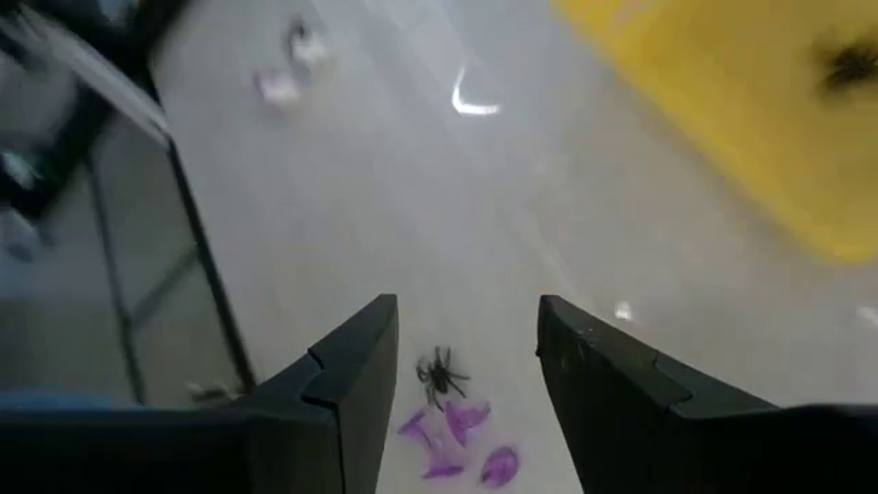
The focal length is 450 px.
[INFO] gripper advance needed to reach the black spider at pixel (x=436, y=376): 11.2 cm
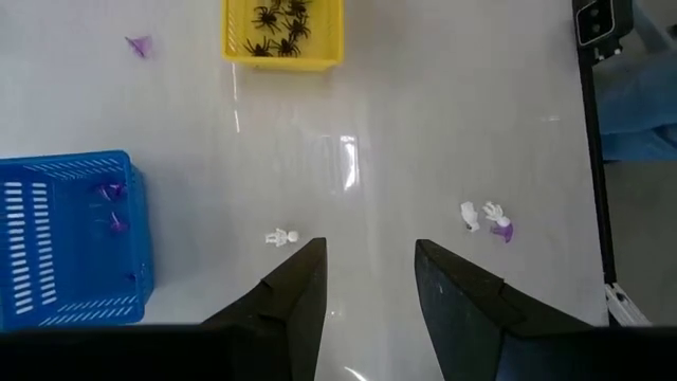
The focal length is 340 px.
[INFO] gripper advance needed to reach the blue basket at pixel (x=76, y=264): 19.9 cm
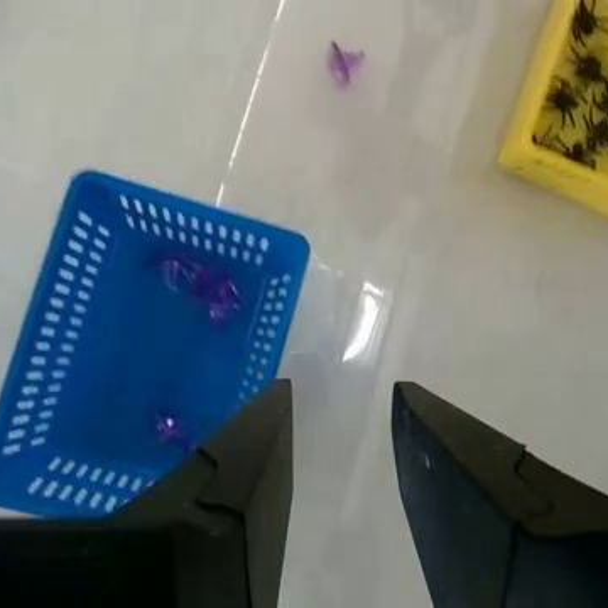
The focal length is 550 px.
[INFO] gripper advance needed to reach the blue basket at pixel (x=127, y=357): 17.2 cm
